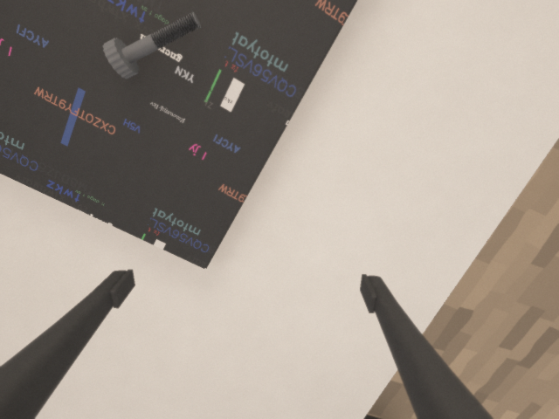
Which has more distance from the camera: pixel (477, 365) or the book located at (162, 120)?
(a) pixel (477, 365)
(b) the book located at (162, 120)
a
Order pixel (367, 236) and pixel (294, 108) by distance to the camera: which is closest?
(a) pixel (294, 108)
(b) pixel (367, 236)
a
Quick one: depth of the bolt located at (146, 45)?
(a) 7.2 centimetres
(b) 12.6 centimetres
b
